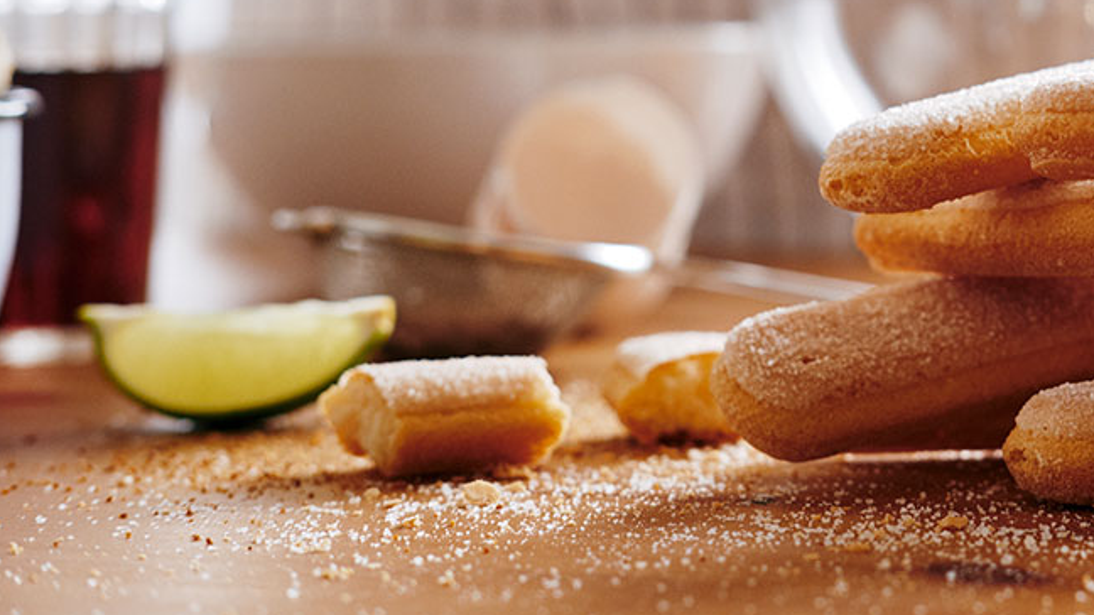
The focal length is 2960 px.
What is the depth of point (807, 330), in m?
0.55
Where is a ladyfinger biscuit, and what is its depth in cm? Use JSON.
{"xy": [983, 125], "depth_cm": 52.6}
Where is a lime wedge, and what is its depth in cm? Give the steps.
Pixel: (237, 353)
Opposite edges: (102, 365), (390, 333)
Apparent size = √((390 - 102)² + (365 - 333)²) = 290 px
Real size ≈ 6.0 cm
Distance = focal length · real size / apparent size = 2960 · 6.0 / 290 = 61.2 cm
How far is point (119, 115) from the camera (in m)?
0.75
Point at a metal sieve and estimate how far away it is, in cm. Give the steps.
Pixel: (503, 279)
Opposite edges: (272, 223), (868, 288)
Apparent size = √((868 - 272)² + (288 - 223)²) = 600 px
Real size ≈ 13.8 cm
Distance = focal length · real size / apparent size = 2960 · 13.8 / 600 = 68.1 cm
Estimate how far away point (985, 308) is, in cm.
55.6
